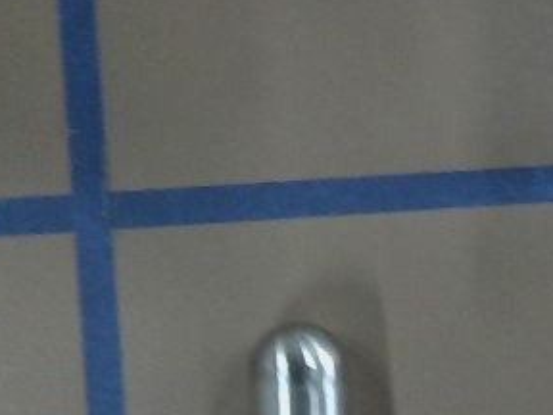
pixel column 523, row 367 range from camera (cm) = 23.6
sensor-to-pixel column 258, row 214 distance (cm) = 23.9
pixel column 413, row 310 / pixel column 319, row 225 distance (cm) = 3.4
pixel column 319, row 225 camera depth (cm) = 23.8
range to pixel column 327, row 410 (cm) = 22.7
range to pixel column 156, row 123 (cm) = 24.0
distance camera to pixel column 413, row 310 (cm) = 23.7
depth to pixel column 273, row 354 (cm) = 23.1
